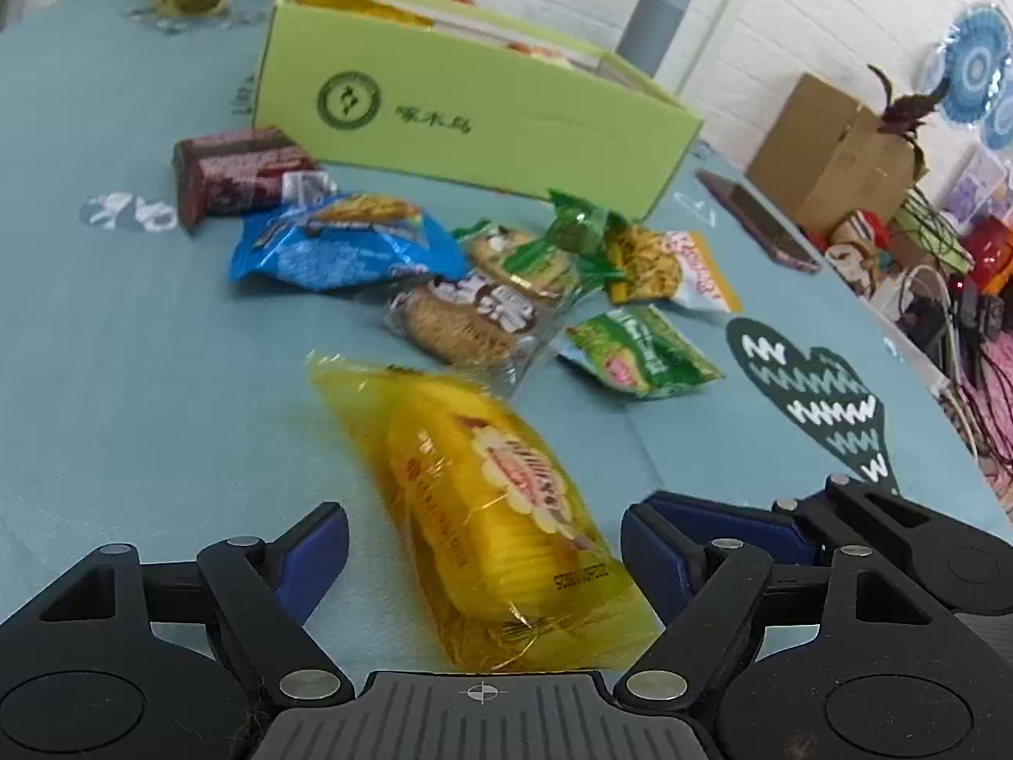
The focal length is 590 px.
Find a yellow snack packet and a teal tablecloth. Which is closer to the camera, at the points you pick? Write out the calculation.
Yellow snack packet: pixel (502, 505), depth ≈ 12.9 cm
Teal tablecloth: pixel (44, 355), depth ≈ 16.4 cm
Compare the depths: 12.9 < 16.4
Answer: yellow snack packet
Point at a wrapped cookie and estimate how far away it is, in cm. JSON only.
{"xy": [463, 323], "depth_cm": 21.8}
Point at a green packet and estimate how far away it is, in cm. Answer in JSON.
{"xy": [636, 355], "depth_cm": 24.9}
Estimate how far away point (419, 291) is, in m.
0.221
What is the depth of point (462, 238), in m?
0.275
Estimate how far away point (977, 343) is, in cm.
78.0
